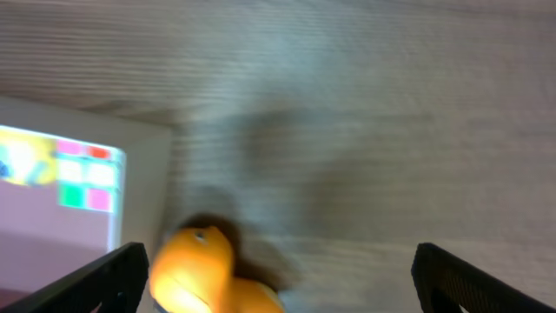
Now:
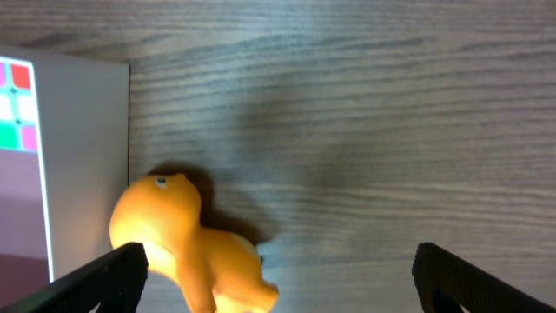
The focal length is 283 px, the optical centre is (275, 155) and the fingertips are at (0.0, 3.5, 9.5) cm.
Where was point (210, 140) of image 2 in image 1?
[239, 195]
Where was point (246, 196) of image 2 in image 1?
[270, 246]
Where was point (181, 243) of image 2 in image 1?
[216, 293]
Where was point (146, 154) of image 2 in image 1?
[182, 206]
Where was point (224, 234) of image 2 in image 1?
[251, 283]
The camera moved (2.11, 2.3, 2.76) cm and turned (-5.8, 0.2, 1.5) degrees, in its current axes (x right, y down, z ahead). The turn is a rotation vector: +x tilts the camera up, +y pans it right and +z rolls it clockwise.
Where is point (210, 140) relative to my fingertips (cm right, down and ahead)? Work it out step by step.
In image 1: (239, 195)
Lens distortion: small
With the camera's turn undone = (239, 195) rotated by (5.8, -0.2, -1.5) degrees = (239, 167)
Disparity in x = 239 - 210 = 29 px
Pixels from centre = 239 - 275 = -36 px
Depth = (focal length * move right - pixels from centre * move ahead) / disparity = (283 * 2.11 - (-36) * 2.76) / 29 = (597.13 - (-99.36)) / 29 = 696.49 / 29 = 24.0 cm
Right of the camera = (x - centre x) * depth / focal length = (210 - 275) * 24.0 / 283 = -5.5 cm
Down from the camera = (y - centre y) * depth / focal length = (140 - 155) * 24.0 / 283 = -1.3 cm
Offset = (right, down, depth) - fingertips = (-5.5, -1.3, 24.0) - (0.0, 3.5, 9.5) = (-5.5, -4.8, 14.5) cm
Between the fingers? no
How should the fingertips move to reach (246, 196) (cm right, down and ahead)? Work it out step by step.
In image 1: (270, 246)
Lens distortion: small
With the camera's turn undone = (270, 246) rotated by (5.8, -0.2, -1.5) degrees = (271, 215)
Disparity in x = 271 - 246 = 25 px
Pixels from centre = 271 - 275 = -4 px
Depth = (focal length * move right - pixels from centre * move ahead) / disparity = (283 * 2.11 - (-4) * 2.76) / 25 = (597.13 - (-11.04)) / 25 = 608.17 / 25 = 24.3 cm
Right of the camera = (x - centre x) * depth / focal length = (246 - 275) * 24.3 / 283 = -2.5 cm
Down from the camera = (y - centre y) * depth / focal length = (196 - 155) * 24.3 / 283 = 3.5 cm
Offset = (right, down, depth) - fingertips = (-2.5, 3.5, 24.3) - (0.0, 3.5, 9.5) = (-2.5, 0.0, 14.8) cm
Between the fingers? no
